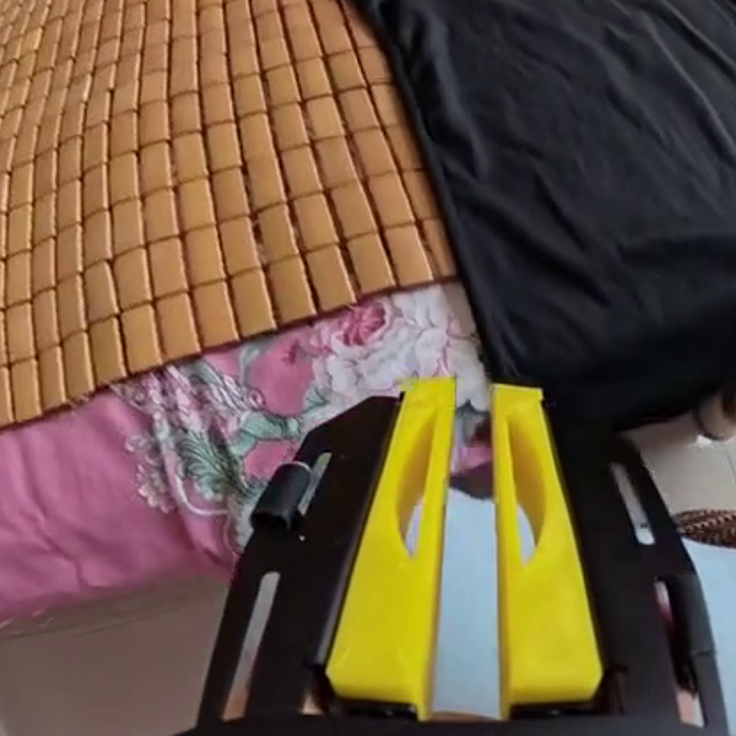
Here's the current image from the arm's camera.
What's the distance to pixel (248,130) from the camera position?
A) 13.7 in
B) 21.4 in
A
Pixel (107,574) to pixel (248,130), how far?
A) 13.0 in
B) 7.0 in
A
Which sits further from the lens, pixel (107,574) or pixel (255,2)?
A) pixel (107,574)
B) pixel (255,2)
B
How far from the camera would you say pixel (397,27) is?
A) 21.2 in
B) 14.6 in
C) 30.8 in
B
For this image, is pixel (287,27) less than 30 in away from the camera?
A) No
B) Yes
B
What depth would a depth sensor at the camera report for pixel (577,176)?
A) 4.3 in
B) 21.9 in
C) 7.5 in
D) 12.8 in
D
